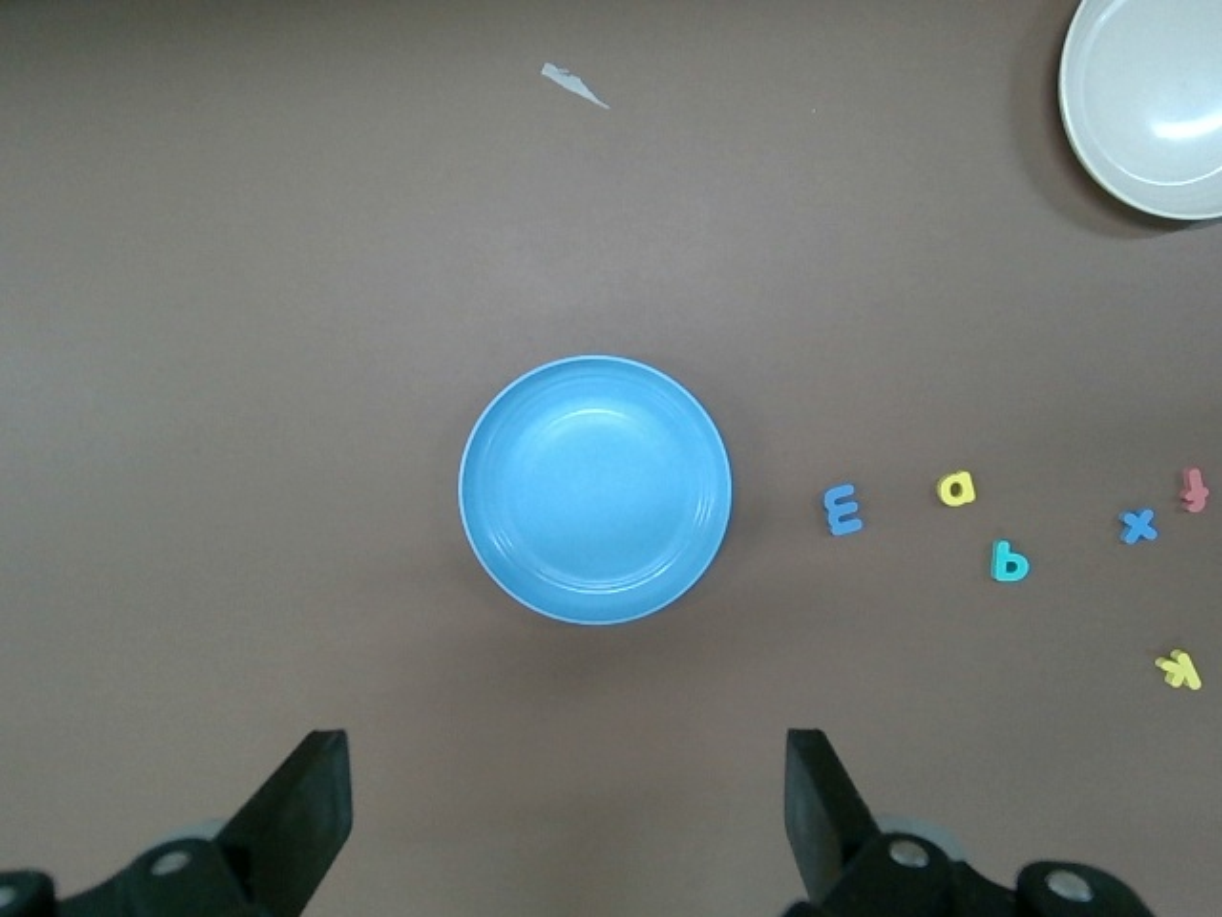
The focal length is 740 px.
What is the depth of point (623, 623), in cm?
57.2
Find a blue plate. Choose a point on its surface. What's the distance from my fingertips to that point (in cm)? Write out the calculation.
Where the fingertips would meet: at (570, 746), depth ~ 16.4 cm
Blue plate: at (596, 463), depth ~ 55.2 cm
Ahead = object depth - fingertip depth = 55.2 - 16.4 = 38.8 cm
Right of the fingertips ~ -0.5 cm
Down from the fingertips ~ -6.5 cm
Straight-line distance = sqrt(ahead**2 + right**2 + down**2) = sqrt(38.8**2 + (-0.5)**2 + (-6.5)**2) = 39.3 cm
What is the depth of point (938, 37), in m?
0.527
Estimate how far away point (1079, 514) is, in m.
0.565
